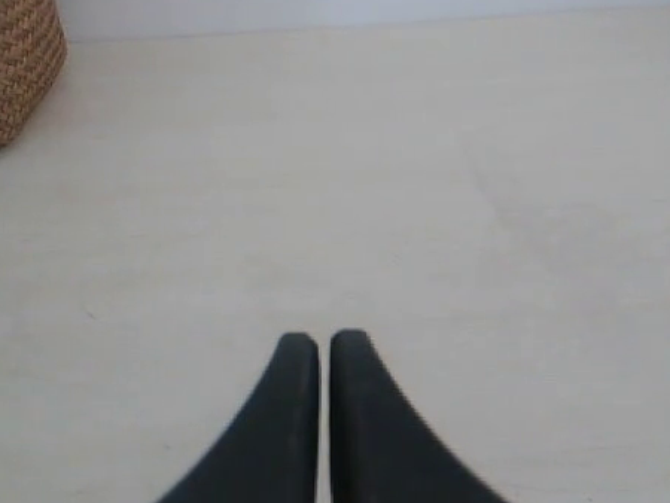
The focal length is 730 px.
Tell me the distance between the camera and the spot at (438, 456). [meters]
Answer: Estimated at 0.08 metres.
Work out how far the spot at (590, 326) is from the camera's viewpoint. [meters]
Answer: Roughly 0.36 metres from the viewpoint.
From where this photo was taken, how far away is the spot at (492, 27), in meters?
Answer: About 0.64 metres from the camera.
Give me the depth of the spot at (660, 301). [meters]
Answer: 0.37 metres, roughly.
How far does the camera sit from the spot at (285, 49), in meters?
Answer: The spot at (285, 49) sits about 0.62 metres away.
